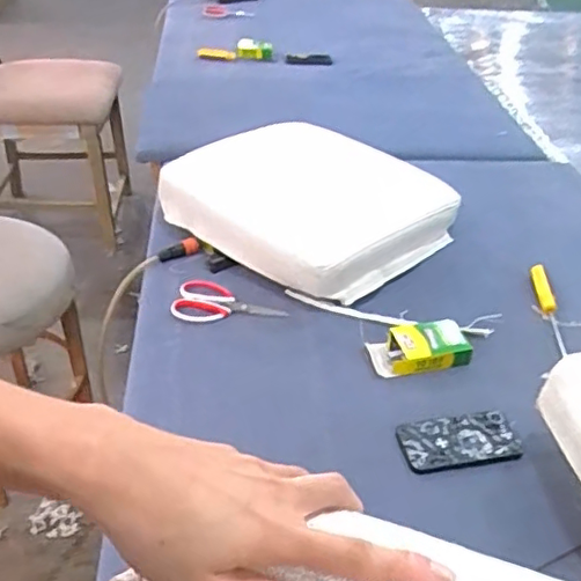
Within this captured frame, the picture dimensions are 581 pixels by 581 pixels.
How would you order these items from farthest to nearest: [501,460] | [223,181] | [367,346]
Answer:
[223,181] > [367,346] > [501,460]

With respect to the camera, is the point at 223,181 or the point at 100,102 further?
the point at 100,102

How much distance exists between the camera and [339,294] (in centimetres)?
111.9

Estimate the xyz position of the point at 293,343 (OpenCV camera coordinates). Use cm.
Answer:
(0.5, 8.6, 108.3)

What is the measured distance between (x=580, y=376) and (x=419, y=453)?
227 millimetres

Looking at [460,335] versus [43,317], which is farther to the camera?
[43,317]

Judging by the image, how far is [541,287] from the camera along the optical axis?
1.178m

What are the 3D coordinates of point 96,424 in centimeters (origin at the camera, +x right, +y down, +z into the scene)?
(-9.5, 6.5, 32.8)

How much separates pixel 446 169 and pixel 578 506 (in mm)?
997

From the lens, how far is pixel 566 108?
8.041ft

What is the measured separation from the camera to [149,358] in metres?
1.086

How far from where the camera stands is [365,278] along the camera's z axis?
1157mm

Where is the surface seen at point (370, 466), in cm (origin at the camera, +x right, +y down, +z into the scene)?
(10.6, 23.2, 87.7)

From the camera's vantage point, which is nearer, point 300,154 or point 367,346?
point 367,346

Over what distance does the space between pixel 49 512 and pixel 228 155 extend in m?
0.971

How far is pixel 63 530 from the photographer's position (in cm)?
160.6

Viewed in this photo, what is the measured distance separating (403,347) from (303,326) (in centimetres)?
17.3

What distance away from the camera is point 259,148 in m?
1.455

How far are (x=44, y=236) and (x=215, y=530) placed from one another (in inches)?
54.59

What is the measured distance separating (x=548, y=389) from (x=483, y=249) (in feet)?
1.801

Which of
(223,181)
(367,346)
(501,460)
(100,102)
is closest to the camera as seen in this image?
(501,460)

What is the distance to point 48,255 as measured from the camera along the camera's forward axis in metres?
1.563

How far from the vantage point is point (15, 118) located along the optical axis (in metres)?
2.491
